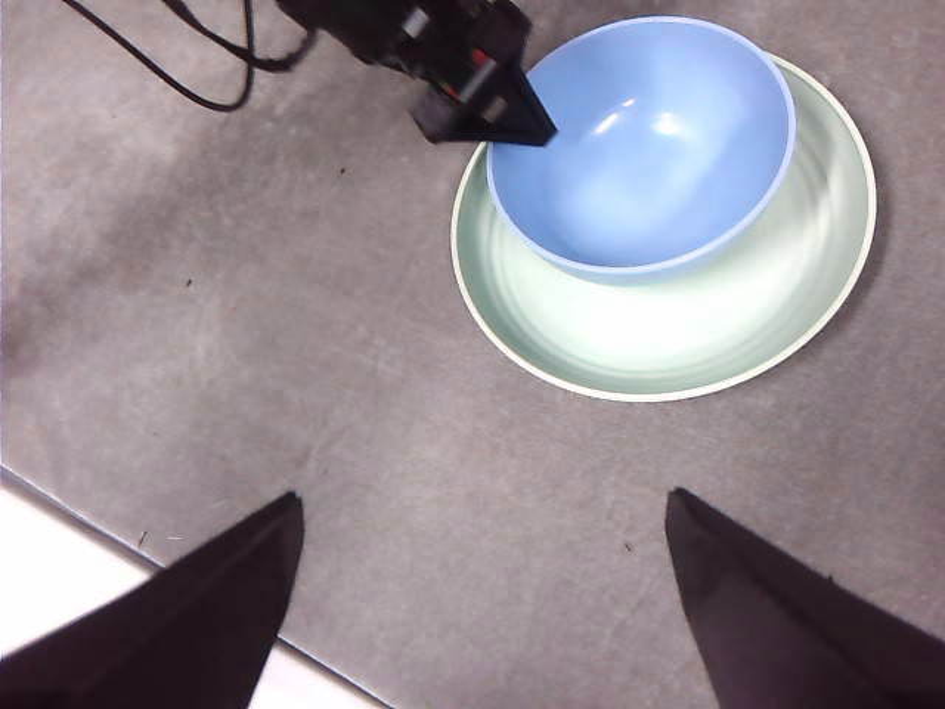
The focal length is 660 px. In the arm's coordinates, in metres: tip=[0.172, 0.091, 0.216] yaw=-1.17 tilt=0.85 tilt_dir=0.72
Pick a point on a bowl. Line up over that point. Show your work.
Bowl: pixel (643, 141)
Spot straight below the gripper: (633, 593)
Gap right in the picture ~ 0.027 m
Gap up in the picture ~ 0.232 m
Picture right, in the arm's axes = (cos(yaw), sin(yaw)) = (cos(-1.17), sin(-1.17)) = (0.390, -0.921)
Picture up, in the arm's axes = (-sin(yaw), cos(yaw)) = (0.921, 0.390)
Move = gap right * picture right + gap up * picture up = 0.027 * (0.390, -0.921) + 0.232 * (0.921, 0.390) = (0.224, 0.066) m
Target = tip + move = (0.172, 0.091) + (0.224, 0.066) = (0.396, 0.157) m
Distance to move = sqrt(0.224**2 + 0.066**2) = 0.234 m
Lined up to begin with (within 0.02 m)? 0.234 >= 0.02, so no
